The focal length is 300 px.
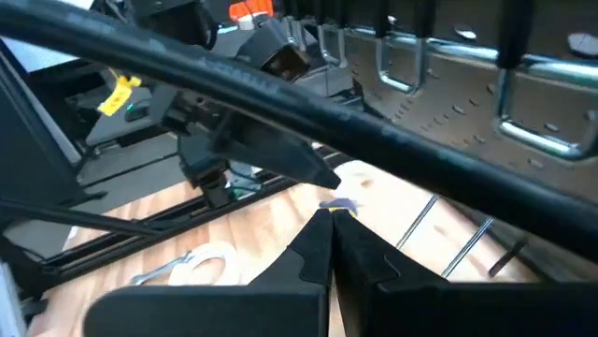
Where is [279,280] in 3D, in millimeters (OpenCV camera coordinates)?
(-5, 22, 59)

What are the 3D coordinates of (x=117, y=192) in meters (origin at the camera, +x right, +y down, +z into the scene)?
(-1.460, 0.185, 2.331)

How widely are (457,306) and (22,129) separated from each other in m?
2.865

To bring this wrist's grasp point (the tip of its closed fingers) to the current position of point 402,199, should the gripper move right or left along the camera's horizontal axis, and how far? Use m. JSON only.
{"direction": "right", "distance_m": 0.165}

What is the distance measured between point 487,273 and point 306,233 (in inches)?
16.83

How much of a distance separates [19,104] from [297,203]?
98.59 inches

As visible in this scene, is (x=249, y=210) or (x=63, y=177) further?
(x=63, y=177)

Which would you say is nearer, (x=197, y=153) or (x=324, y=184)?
(x=324, y=184)

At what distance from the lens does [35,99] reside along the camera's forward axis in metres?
2.330

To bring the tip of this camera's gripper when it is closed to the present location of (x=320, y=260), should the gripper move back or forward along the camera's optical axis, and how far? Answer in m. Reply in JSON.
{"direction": "back", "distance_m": 0.042}

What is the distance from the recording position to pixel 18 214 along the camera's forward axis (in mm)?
483

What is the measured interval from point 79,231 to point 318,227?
2.612ft

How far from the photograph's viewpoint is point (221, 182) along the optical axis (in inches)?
23.82

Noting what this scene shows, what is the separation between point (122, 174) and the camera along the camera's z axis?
2.559 meters

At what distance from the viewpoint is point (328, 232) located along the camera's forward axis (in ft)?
0.273

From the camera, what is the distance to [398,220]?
0.512 metres

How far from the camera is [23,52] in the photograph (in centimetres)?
226.3

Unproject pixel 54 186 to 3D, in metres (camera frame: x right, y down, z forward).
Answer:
(-1.910, 0.139, 2.278)

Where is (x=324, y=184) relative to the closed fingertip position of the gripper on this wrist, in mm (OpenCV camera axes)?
(5, -6, 130)

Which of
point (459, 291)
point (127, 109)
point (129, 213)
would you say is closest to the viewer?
point (459, 291)

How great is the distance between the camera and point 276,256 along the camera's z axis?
20.10 inches

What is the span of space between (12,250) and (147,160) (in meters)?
2.345

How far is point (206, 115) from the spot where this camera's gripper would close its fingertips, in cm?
13.7

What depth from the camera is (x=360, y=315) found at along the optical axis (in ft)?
0.228

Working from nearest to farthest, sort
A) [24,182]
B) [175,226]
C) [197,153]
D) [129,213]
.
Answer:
1. [197,153]
2. [175,226]
3. [129,213]
4. [24,182]

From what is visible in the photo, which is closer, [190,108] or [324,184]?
[190,108]

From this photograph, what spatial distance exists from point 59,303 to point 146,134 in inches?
18.99
